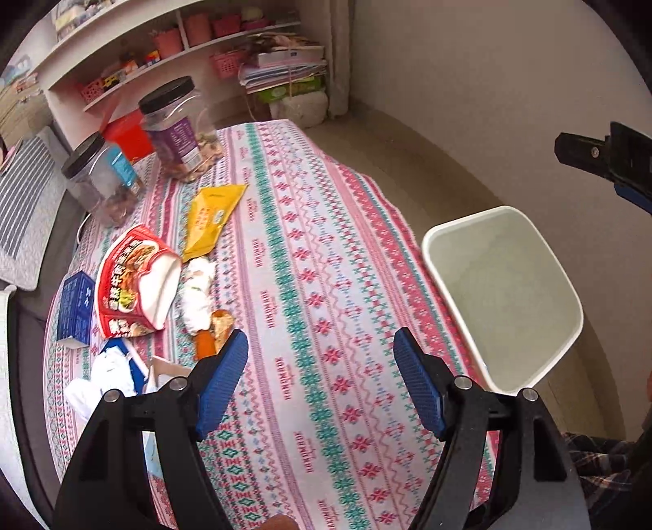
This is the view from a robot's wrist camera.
Question: From the camera, how far is the spot at pixel (502, 228)?
Answer: ~32.3 cm

Question: Let me know whether the spot at pixel (449, 345) is farther from the camera than 10 cm.
Answer: yes

Question: dist the yellow packet at (212, 216) to the red noodle bowl at (131, 281)?
Answer: ~14.4 cm

Question: Guess how far the red noodle bowl at (131, 281) is from the lens.
Answer: ~20.7 cm

Question: Need depth of the spot at pixel (164, 255) from the camera.
Answer: ~23.3 cm

Question: Can you tell how far the yellow packet at (212, 216) is from the camera?
Answer: ~31.1 cm

Question: Which is the closer of the two, the patterned tablecloth at (310, 253) or the orange peel at (210, 334)?
Answer: the orange peel

